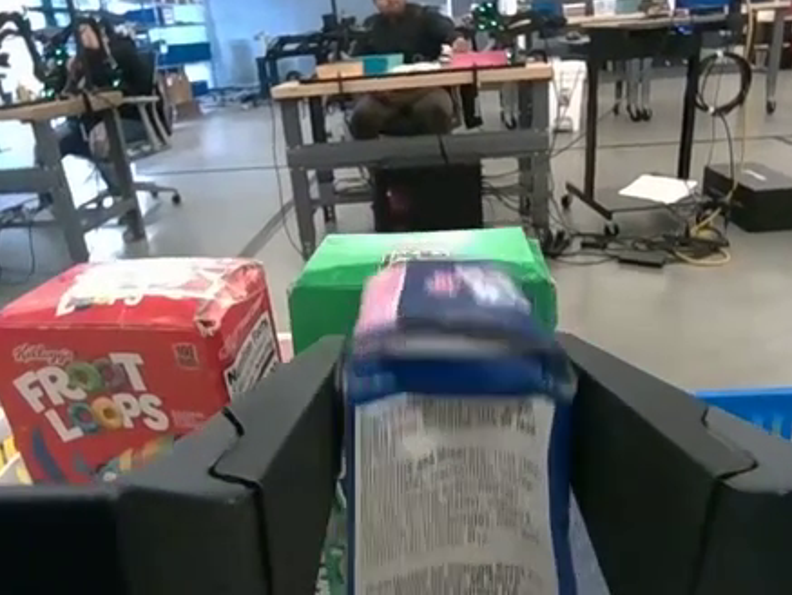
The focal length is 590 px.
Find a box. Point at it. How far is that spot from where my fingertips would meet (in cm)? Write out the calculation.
Where the fingertips would meet: at (460, 364), depth ≈ 10.9 cm
Box: at (135, 343), depth ≈ 15.6 cm
Ahead = object depth − fingertip depth = 15.6 − 10.9 = 4.7 cm
Right of the fingertips ≈ -8.2 cm
Down from the fingertips ≈ 0.3 cm
Total distance = √(ahead² + right² + down²) = √(4.7² + (-8.2)² + 0.3²) = 9.5 cm
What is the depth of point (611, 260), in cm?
266.3
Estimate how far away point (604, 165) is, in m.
3.96
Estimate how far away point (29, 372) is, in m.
0.16
